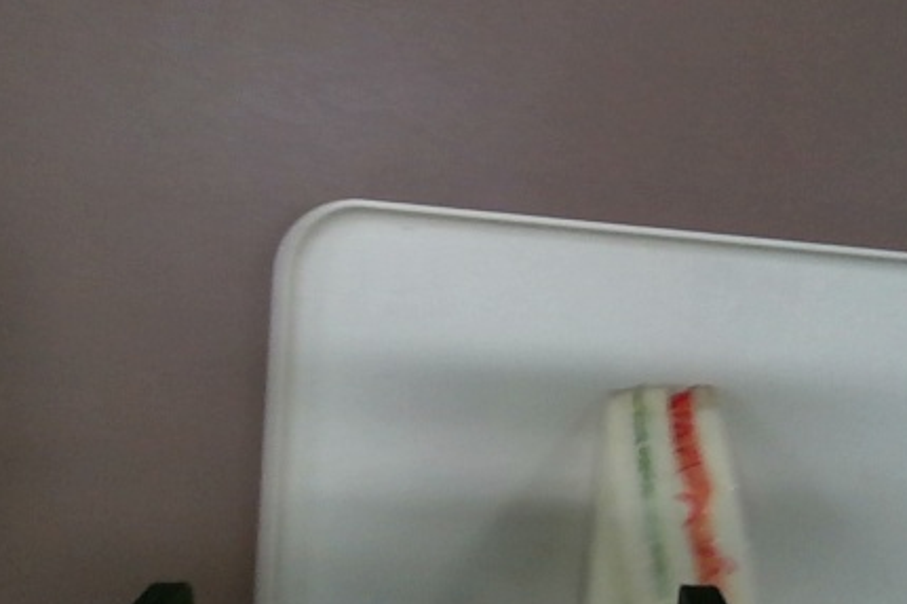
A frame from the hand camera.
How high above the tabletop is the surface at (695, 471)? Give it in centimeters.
Approximately 3.2 cm

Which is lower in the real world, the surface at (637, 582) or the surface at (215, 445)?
The surface at (215, 445)

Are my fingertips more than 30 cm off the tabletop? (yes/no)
No

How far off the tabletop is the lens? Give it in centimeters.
Approximately 36.6 cm

